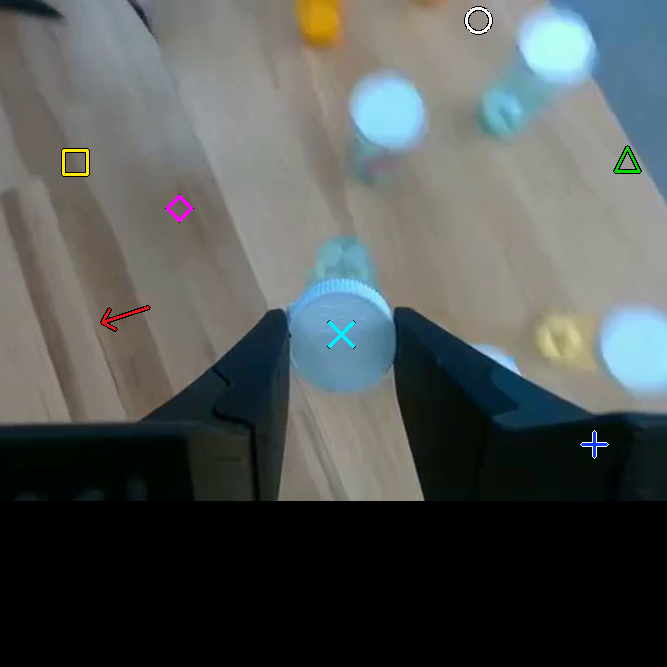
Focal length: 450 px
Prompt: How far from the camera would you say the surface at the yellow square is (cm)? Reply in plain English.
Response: It's roughly 37.5 cm from the lens.

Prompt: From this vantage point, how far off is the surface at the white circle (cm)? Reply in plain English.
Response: Close to 22.9 cm.

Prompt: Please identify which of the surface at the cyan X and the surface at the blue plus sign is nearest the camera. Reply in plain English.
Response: Pretty sure it's the surface at the blue plus sign.

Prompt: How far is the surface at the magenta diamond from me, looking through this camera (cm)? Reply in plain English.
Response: It's 37.1 cm away.

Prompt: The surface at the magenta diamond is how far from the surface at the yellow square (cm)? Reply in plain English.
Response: Roughly 10.4 cm.

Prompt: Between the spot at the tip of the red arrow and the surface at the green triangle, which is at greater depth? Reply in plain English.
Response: Looks like the spot at the tip of the red arrow.

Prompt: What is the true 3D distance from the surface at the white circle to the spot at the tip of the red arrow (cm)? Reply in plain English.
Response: It comes to 34.2 cm.

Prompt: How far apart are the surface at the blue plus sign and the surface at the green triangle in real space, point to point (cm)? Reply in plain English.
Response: About 22.2 cm, straight-line.

